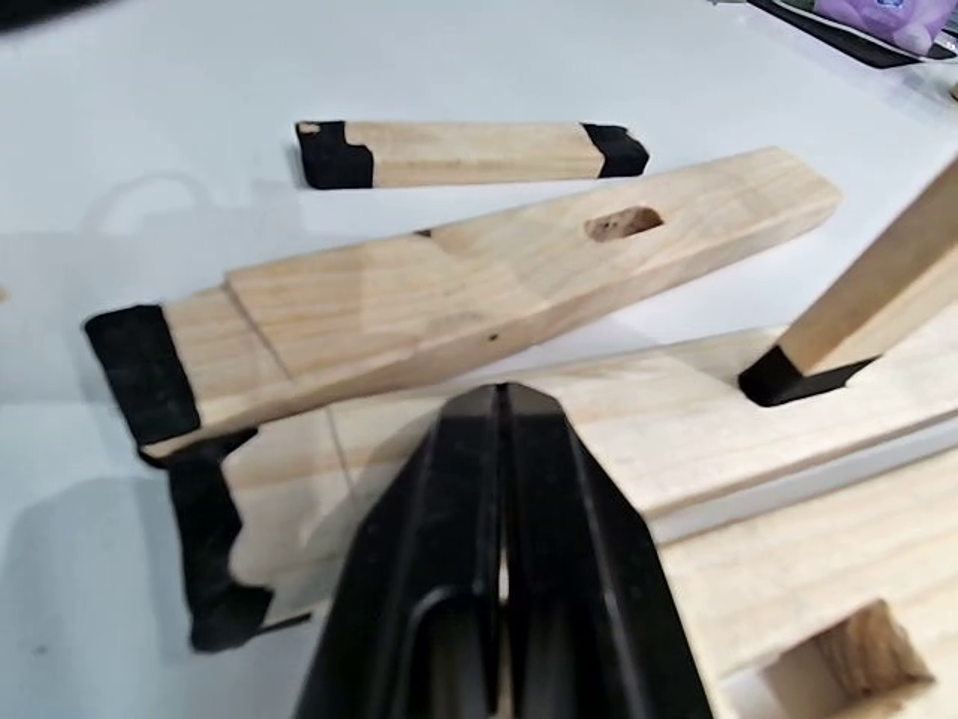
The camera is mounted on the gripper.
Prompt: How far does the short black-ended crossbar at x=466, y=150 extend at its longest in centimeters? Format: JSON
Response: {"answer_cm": 13.7}

